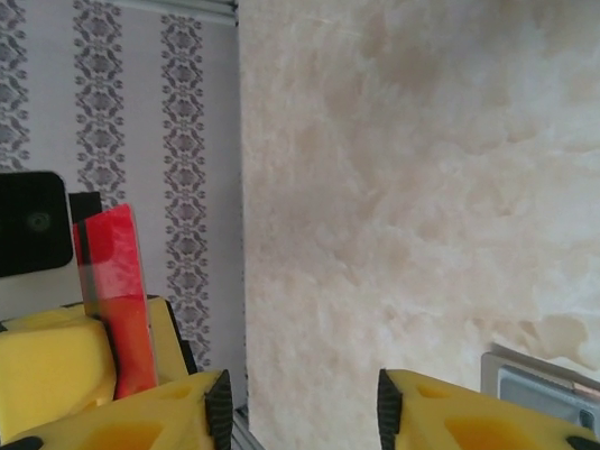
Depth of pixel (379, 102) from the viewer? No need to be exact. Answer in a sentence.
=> In this image, the depth of pixel (379, 102) is roughly 0.38 meters.
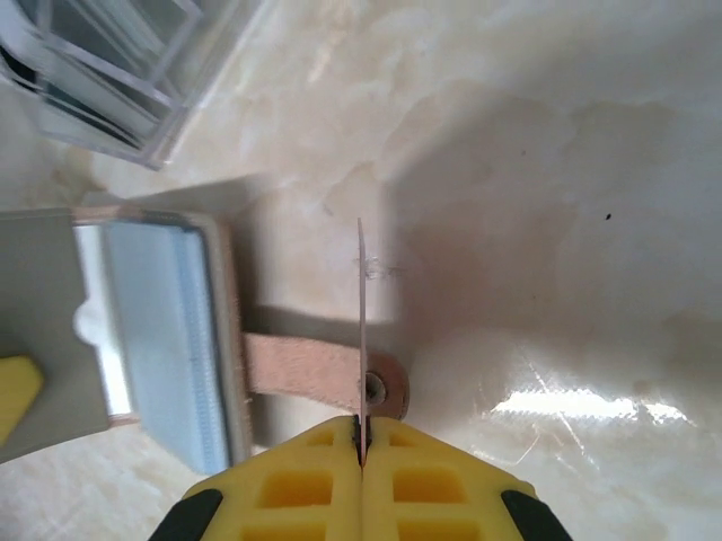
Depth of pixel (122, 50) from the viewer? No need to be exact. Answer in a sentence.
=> In this image, the depth of pixel (122, 50) is roughly 0.12 meters.
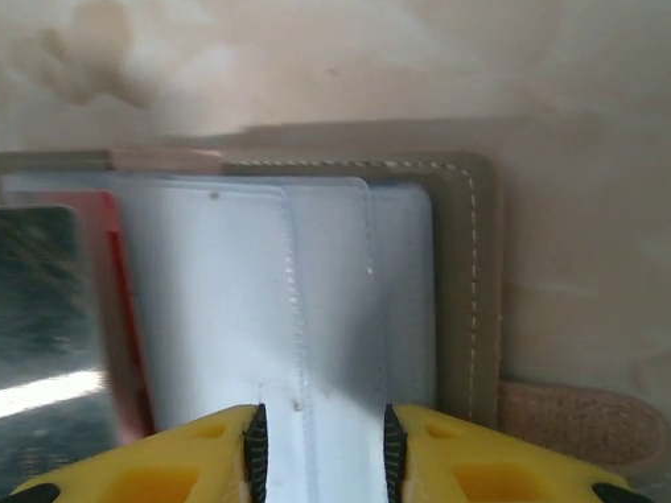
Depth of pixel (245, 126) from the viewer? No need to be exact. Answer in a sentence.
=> In this image, the depth of pixel (245, 126) is roughly 0.11 meters.
